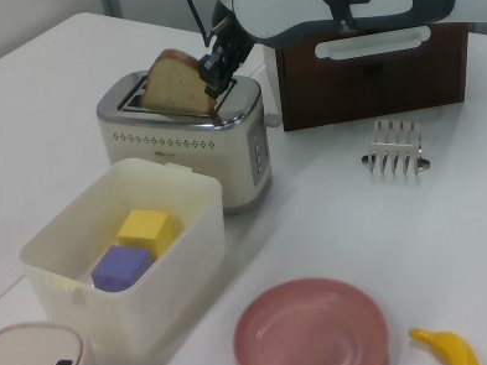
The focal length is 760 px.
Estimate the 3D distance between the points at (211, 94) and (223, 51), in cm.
10.3
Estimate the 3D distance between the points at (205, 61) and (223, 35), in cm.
4.4
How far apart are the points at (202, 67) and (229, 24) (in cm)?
7.3
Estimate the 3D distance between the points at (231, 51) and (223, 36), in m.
0.032
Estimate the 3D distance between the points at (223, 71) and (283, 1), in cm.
28.9
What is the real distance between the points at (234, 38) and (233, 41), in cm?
0.5
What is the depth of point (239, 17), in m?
0.818
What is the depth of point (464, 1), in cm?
70.4
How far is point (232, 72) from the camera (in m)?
1.091
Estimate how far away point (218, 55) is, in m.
1.005
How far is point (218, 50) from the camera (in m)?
1.007
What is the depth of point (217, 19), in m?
0.986
